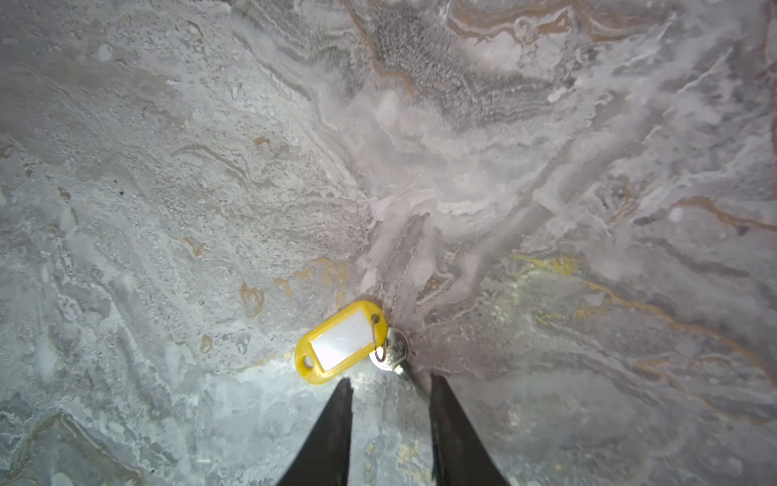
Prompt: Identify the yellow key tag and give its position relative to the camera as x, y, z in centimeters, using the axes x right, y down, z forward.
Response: [-1.7, 4.0, 12.2]

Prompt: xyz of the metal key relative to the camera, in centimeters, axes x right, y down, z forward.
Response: [0.2, 4.7, 12.2]

